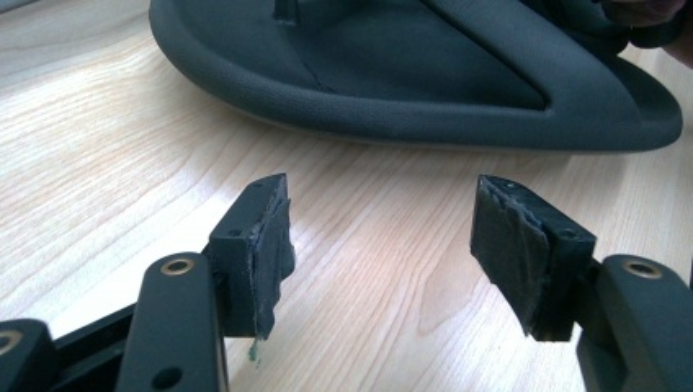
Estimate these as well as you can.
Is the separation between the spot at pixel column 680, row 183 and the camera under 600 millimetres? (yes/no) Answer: yes
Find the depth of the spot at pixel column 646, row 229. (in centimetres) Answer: Somewhere near 22.9 centimetres.
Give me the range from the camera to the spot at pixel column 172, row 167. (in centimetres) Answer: I'd say 15.6 centimetres.
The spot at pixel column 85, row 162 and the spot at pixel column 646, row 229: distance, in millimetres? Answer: Close to 316 millimetres.
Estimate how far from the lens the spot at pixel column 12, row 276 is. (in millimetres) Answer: That's 122 millimetres.
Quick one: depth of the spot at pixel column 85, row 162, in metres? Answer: 0.146 metres, roughly.
